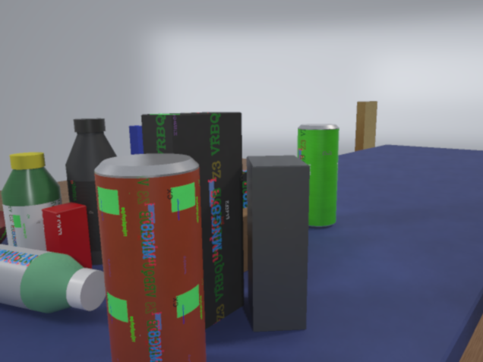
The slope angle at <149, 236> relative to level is 90°.
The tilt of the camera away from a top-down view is 78°.
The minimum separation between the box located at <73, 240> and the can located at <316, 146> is 26.1 cm.
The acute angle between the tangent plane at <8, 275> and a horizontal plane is 58°.
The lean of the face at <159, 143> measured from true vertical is 0°.
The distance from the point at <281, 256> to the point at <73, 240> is 21.2 cm.
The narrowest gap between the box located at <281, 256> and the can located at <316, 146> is 17.7 cm.
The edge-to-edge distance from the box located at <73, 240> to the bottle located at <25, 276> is 1.8 cm.
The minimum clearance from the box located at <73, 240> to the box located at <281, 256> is 16.7 cm.
